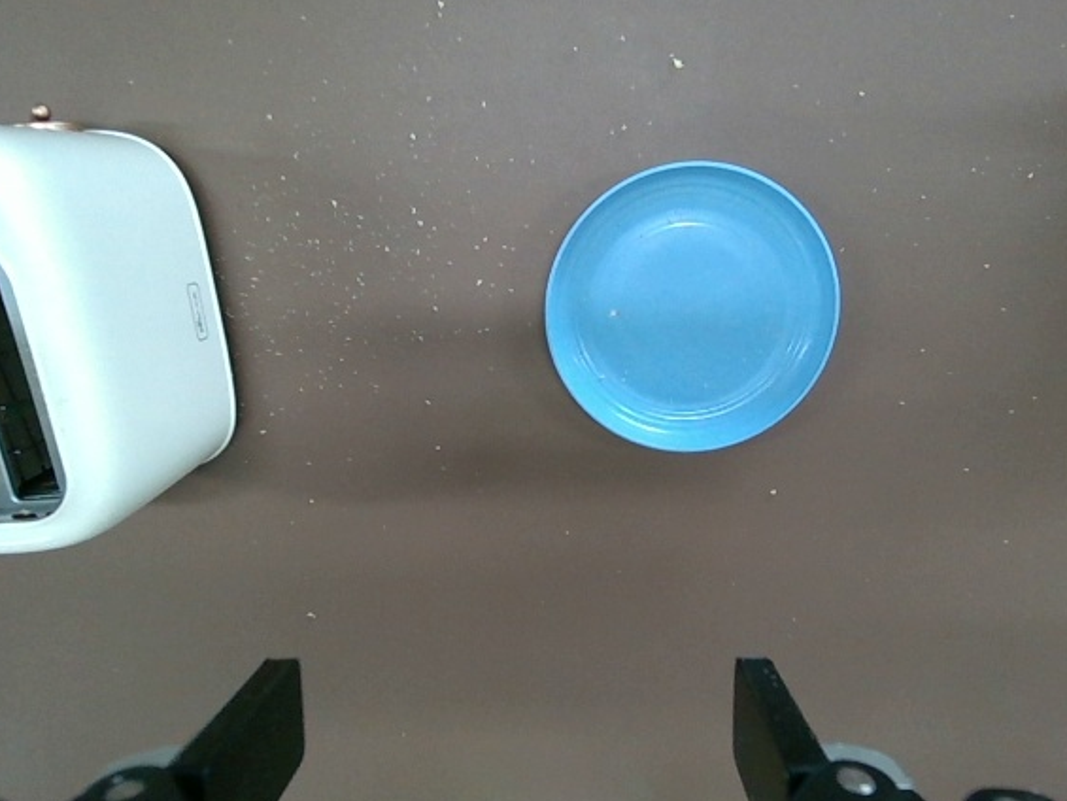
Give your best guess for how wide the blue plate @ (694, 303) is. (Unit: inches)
7.8
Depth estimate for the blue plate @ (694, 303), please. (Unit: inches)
20.0
